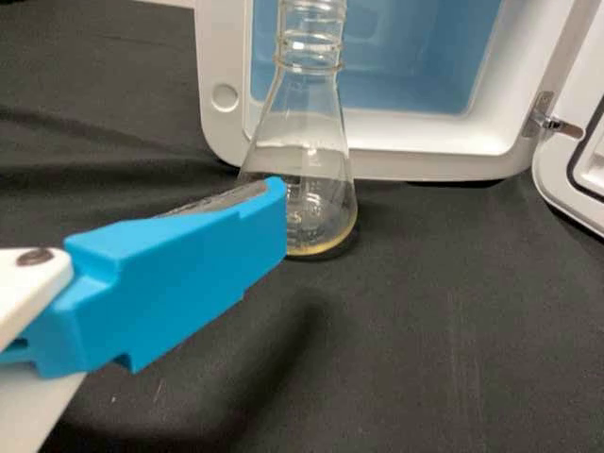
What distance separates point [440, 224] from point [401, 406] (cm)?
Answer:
15.4cm
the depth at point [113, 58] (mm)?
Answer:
530mm
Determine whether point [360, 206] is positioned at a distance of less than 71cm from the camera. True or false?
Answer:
true
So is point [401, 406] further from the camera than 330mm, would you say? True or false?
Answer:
false
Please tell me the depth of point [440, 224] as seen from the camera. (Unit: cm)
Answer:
30.2cm
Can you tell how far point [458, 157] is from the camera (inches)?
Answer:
13.2in
